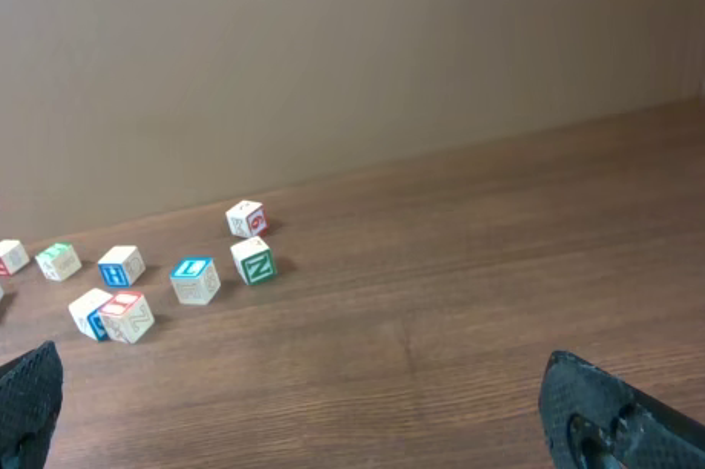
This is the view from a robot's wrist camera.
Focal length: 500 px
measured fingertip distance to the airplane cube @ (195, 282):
36 cm.
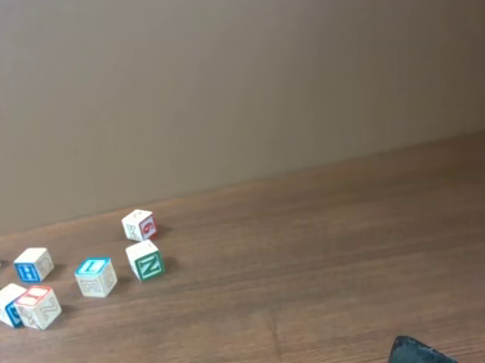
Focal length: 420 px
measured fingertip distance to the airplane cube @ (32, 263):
43 cm.
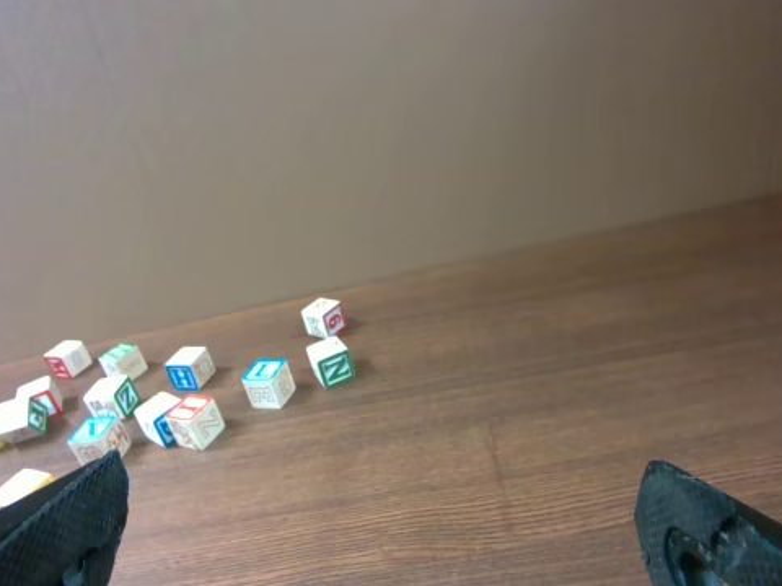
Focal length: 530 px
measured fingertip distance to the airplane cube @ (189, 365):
43 cm.
